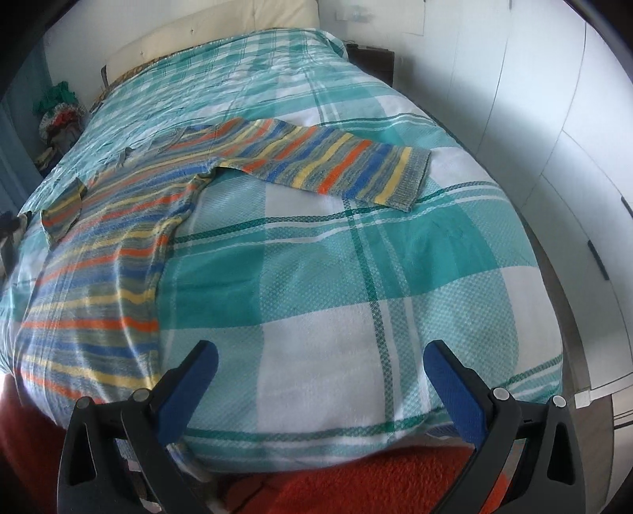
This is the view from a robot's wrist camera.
> What distance separates the point at [410, 325] from the camera? Round it.
13 cm
> What distance separates the teal-and-white plaid blanket at [356, 276] from the camera? Round it.
16 cm
> What distance separates the point at [156, 99] from the camera? Round it.
75 cm
> What distance separates the point at [409, 421] from the camera? Round it.
11 cm
